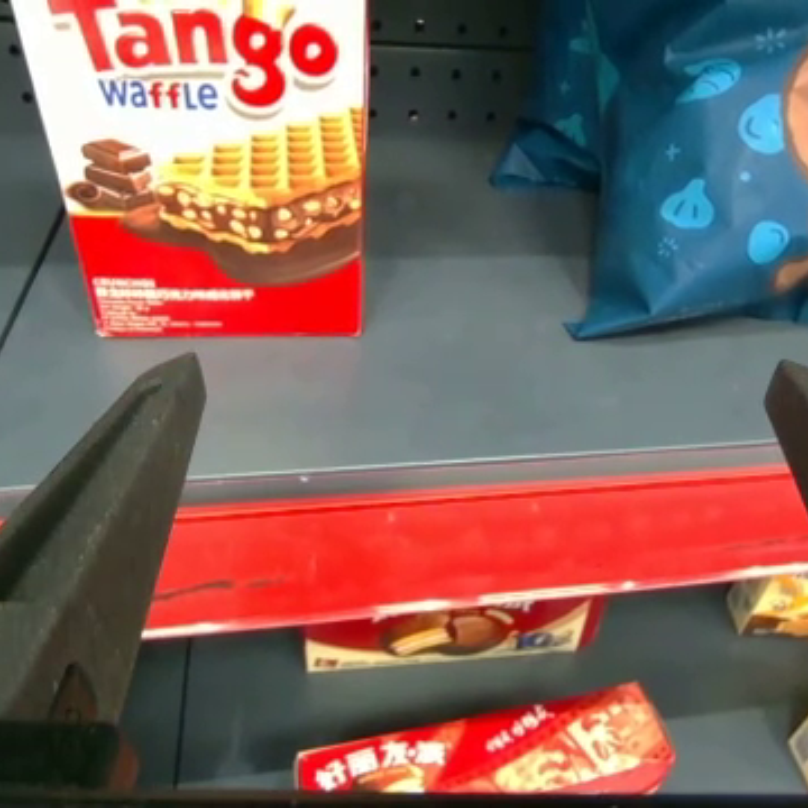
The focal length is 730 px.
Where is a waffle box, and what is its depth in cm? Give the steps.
Location: (221, 155)
Opposite edges: (57, 169), (364, 169)
Span in pixels = 364 - 57 = 307 px
True span ≈ 9.6 cm
Depth = focal length * true span / span in pixels = 730 * 9.6 / 307 = 22.8 cm
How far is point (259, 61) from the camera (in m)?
0.21
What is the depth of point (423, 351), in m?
0.27
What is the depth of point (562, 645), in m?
0.64
